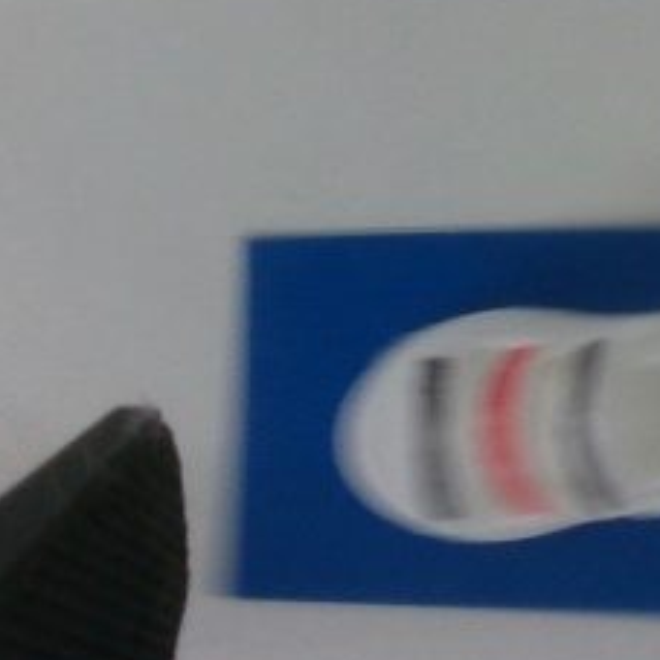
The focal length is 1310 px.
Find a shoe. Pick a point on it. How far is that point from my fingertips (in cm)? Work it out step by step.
Where the fingertips would meet: at (567, 515), depth ≈ 11.9 cm
Shoe: at (536, 420), depth ≈ 32.2 cm
Ahead = object depth - fingertip depth = 32.2 - 11.9 = 20.3 cm
Right of the fingertips ≈ 0.5 cm
Down from the fingertips ≈ 3.1 cm
Distance = √(ahead² + right² + down²) = √(20.3² + 0.5² + 3.1²) = 20.5 cm
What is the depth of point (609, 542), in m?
0.330
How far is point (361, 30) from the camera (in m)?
0.359
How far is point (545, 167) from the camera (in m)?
0.346
